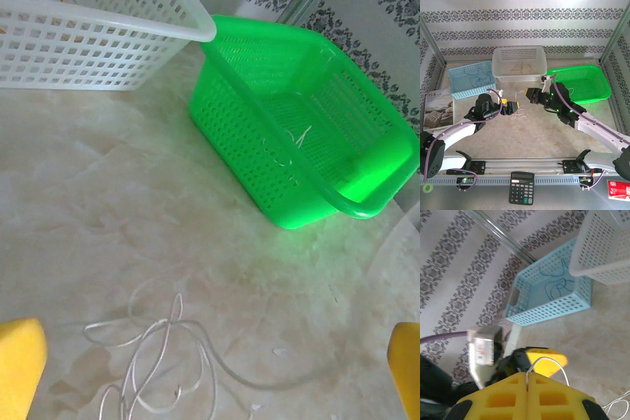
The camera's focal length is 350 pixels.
For alignment with the green basket at <237, 131>, the direction of travel is right.
In the pointing direction, the distance still to close between the jaws and the green basket at <237, 131> is twenty-eight centimetres.
